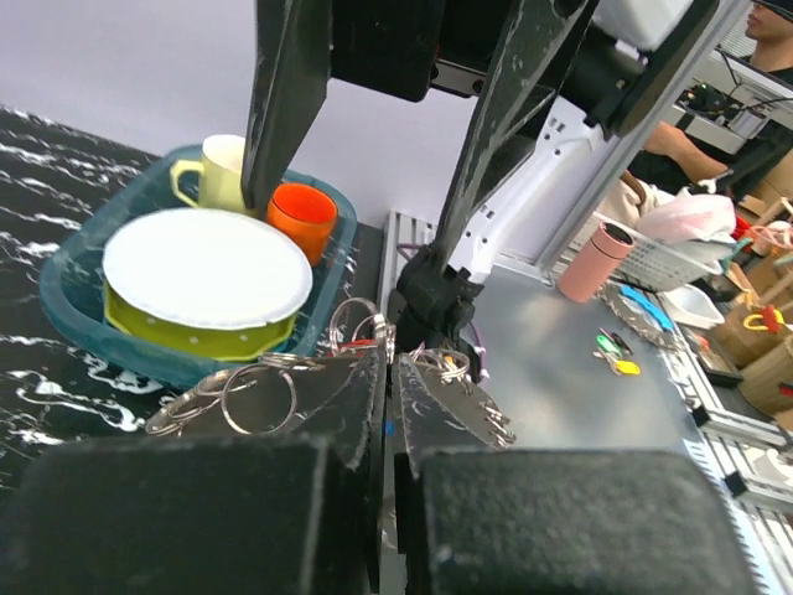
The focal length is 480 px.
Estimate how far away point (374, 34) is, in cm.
17.4
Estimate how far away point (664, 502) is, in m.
0.032
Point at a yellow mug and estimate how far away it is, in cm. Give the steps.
Position in the image: (218, 170)
Edge pixels: (204, 139), (214, 208)
Apparent size = sqrt((214 - 204)^2 + (208 - 139)^2) = 70 px
Actual size: about 8.2 cm
Depth = focal length * actual size / apparent size = 480 * 8.2 / 70 = 56.2 cm
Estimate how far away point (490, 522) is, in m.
0.036
